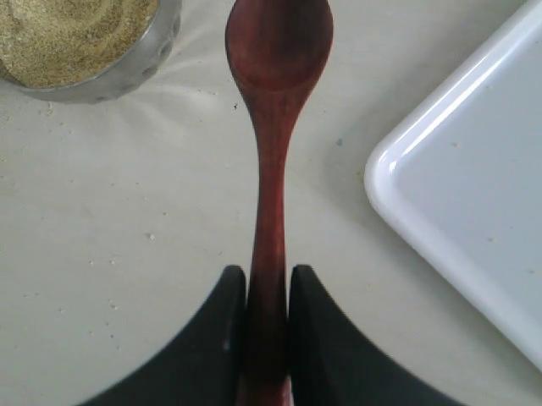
Depth estimate for the dark reddish wooden spoon at (271,127), please.
12 cm
Give me the range from the camera to point (235,163).
28 cm
Compute the depth of point (134,230) in camera coordinates.
29 cm
Give me the depth of point (124,55).
24 cm
Can you measure point (293,66) to the dark reddish wooden spoon at (271,127)?
2 cm
Tell me the distance between point (134,230) and point (235,163).
8 cm
